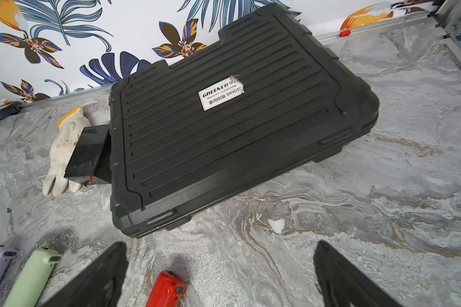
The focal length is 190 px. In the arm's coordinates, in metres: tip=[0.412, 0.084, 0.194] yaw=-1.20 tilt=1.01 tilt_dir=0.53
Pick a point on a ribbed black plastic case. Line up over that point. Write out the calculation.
Ribbed black plastic case: pixel (189, 156)
Spot straight below the gripper: (256, 260)
Offset right in the picture ≈ -0.072 m
Offset up in the picture ≈ 0.110 m
Picture right, in the arm's axes = (cos(yaw), sin(yaw)) = (cos(-1.20), sin(-1.20)) = (0.362, -0.932)
Picture up, in the arm's axes = (-sin(yaw), cos(yaw)) = (0.932, 0.362)
Move = offset right * picture right + offset up * picture up = -0.072 * (0.362, -0.932) + 0.110 * (0.932, 0.362) = (0.076, 0.107) m
Target = tip + move = (0.412, 0.084) + (0.076, 0.107) = (0.488, 0.191) m
Length of the move = sqrt(0.076^2 + 0.107^2) = 0.131 m
Lined up to begin with (within 0.02 m)? 0.131 >= 0.02, so no
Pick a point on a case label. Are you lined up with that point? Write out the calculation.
Case label: pixel (223, 91)
Spot straight below the gripper: (256, 260)
Offset right in the picture ≈ -0.025 m
Offset up in the picture ≈ 0.205 m
Picture right, in the arm's axes = (cos(yaw), sin(yaw)) = (cos(-1.20), sin(-1.20)) = (0.362, -0.932)
Picture up, in the arm's axes = (-sin(yaw), cos(yaw)) = (0.932, 0.362)
Move = offset right * picture right + offset up * picture up = -0.025 * (0.362, -0.932) + 0.205 * (0.932, 0.362) = (0.182, 0.098) m
Target = tip + move = (0.412, 0.084) + (0.182, 0.098) = (0.594, 0.182) m
Length of the move = sqrt(0.182^2 + 0.098^2) = 0.207 m
Lined up (within 0.02 m)? 0.207 >= 0.02, so no
